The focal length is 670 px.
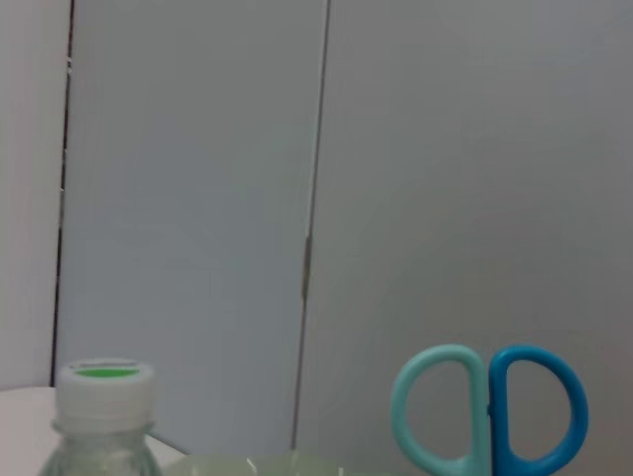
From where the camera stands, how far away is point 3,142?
2.401 feet

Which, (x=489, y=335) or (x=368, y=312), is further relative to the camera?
(x=368, y=312)

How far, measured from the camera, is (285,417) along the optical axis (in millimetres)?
524

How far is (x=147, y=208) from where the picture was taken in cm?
65.9

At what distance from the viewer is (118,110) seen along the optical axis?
0.696 meters

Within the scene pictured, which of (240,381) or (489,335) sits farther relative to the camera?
(240,381)

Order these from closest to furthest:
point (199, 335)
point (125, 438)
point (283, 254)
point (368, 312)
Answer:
1. point (125, 438)
2. point (368, 312)
3. point (283, 254)
4. point (199, 335)

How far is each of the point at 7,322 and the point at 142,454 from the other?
1.941 feet

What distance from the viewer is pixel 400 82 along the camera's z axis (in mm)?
447

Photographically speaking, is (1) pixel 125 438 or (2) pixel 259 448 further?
(2) pixel 259 448

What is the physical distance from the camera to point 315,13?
50.2cm

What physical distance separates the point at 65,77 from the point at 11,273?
225 mm

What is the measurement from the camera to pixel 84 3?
74.6 cm

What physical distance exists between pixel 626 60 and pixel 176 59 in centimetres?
40.5

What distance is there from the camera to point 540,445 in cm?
38.1

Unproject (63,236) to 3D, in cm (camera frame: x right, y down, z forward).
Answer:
(-28.9, -0.2, 78.1)

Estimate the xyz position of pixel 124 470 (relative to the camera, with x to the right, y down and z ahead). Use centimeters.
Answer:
(-6.3, 7.7, 22.5)

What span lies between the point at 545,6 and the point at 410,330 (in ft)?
0.690

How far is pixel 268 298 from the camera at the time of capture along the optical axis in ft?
1.767

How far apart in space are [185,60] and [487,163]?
1.070 ft

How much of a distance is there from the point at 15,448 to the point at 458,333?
0.419 meters

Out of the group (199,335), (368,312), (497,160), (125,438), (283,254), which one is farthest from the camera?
(199,335)

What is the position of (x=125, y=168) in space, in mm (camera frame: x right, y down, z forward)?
(-192, -70, 687)
